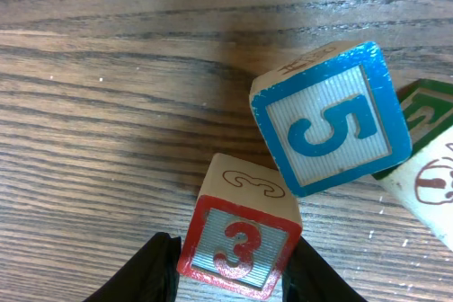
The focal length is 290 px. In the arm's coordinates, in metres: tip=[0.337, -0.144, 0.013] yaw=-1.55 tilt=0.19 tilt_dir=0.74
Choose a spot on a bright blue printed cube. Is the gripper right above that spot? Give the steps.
Bright blue printed cube: pixel (325, 108)
Where the gripper would land: (217, 249)
Offset right in the picture ≈ 0.027 m
Offset up in the picture ≈ 0.049 m
Picture right, in the arm's axes = (cos(yaw), sin(yaw)) = (cos(-1.55), sin(-1.55)) = (0.021, -1.000)
Picture up, in the arm's axes = (-sin(yaw), cos(yaw)) = (1.000, 0.021)
Move = offset right × picture right + offset up × picture up = 0.027 × (0.021, -1.000) + 0.049 × (1.000, 0.021) = (0.050, -0.026) m
Target = tip + move = (0.337, -0.144) + (0.050, -0.026) = (0.387, -0.170) m
Length of the move = √(0.050² + (-0.026)²) = 0.056 m
Lined up (within 0.02 m)? 0.056 ≥ 0.02, so no
